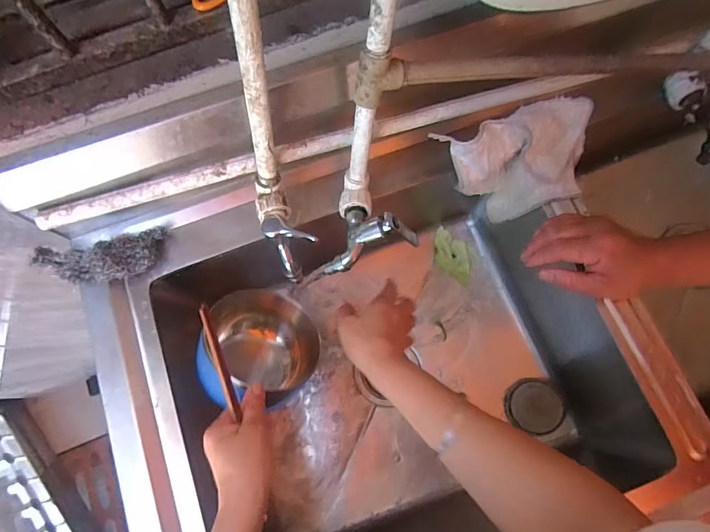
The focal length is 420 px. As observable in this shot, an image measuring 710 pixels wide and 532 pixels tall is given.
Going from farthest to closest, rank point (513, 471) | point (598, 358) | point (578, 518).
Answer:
1. point (598, 358)
2. point (513, 471)
3. point (578, 518)

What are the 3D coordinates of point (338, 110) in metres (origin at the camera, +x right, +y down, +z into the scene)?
(-0.019, -0.184, 0.495)

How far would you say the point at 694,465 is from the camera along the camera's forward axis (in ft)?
1.488

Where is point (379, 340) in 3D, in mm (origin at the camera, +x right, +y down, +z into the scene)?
(25, 78, 436)

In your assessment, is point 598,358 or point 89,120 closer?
point 89,120

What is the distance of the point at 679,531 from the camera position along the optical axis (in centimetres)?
26.5

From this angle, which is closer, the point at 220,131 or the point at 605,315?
the point at 220,131

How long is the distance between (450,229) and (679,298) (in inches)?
15.27

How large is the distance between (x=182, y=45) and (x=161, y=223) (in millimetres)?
212

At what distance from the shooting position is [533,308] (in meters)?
0.677

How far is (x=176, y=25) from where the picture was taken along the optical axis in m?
0.459

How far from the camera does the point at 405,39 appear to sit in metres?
0.444

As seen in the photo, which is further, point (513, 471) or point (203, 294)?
point (203, 294)

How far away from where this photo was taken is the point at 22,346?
3.902 ft

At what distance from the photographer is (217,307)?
20.63 inches

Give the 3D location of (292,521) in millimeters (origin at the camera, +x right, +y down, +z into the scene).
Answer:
(-95, 389, 638)

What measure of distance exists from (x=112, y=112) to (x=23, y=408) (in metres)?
1.136

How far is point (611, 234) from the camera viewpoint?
1.497 ft

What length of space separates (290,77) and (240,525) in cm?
42.7

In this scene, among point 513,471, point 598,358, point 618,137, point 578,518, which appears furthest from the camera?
point 618,137

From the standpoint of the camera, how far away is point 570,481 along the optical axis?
0.978 ft

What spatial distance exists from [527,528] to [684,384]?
0.291 metres

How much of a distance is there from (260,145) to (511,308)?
507mm
